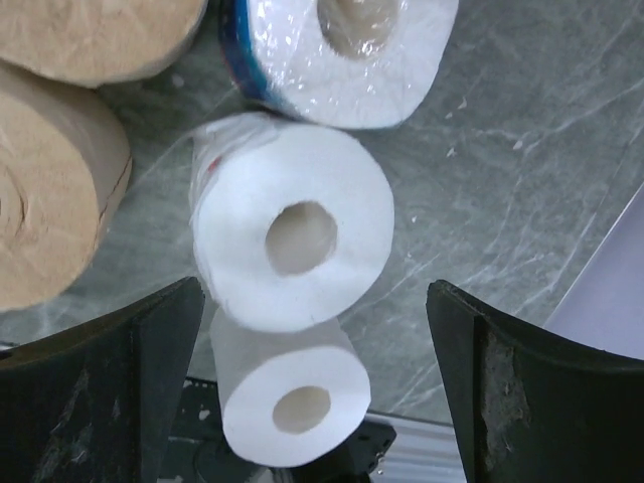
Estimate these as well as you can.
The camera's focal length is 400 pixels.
Moving left or right — which one takes the gripper away from the tan roll @ 65,163? right
Are the fingertips left or right of the white roll @ 278,418 from this viewpoint? right
Relative to the photo, should the white roll @ 278,418 be pushed down or up so it arrives at the tan roll @ 65,163? up
Imagine the robot picked up the white roll @ 278,418 and placed it at the tan roll @ 65,163. Would it have moved the object closer to the camera or farther from the camera? closer
